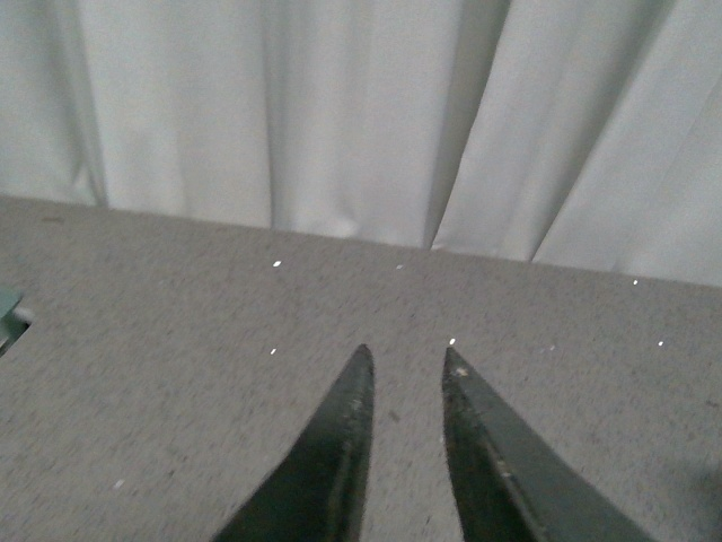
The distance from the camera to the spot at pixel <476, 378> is 8.5cm.
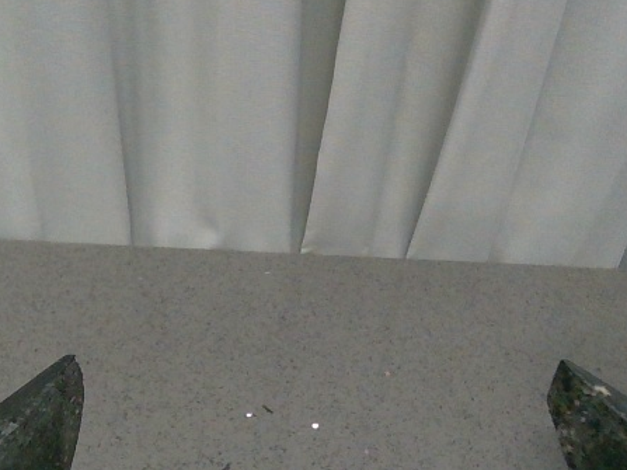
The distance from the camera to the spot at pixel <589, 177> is 66.0cm.
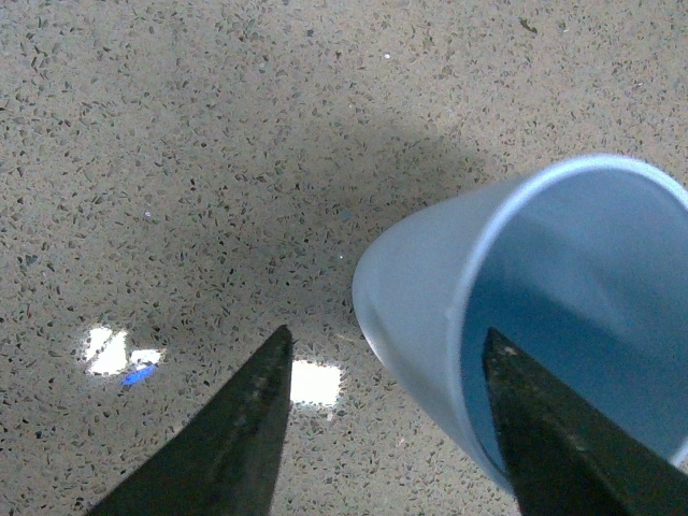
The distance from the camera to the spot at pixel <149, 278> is 16.3cm.
